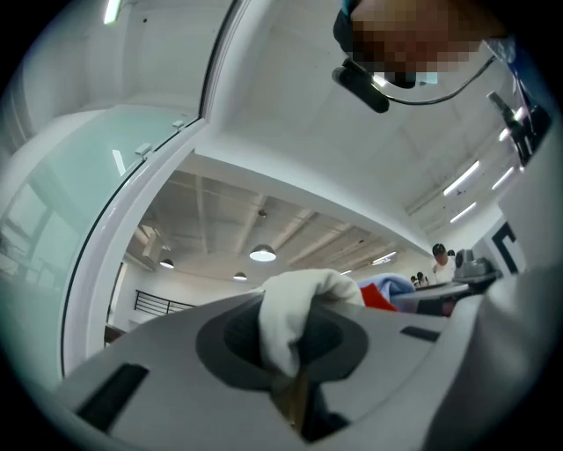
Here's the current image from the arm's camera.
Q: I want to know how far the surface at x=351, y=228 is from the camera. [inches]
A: 164 in
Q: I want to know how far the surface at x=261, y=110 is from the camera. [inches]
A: 66 in
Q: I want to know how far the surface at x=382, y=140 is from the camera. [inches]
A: 79 in
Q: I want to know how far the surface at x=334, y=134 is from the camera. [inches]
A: 80 in
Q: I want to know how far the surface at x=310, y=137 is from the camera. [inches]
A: 83 in
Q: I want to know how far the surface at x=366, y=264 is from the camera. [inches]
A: 221 in
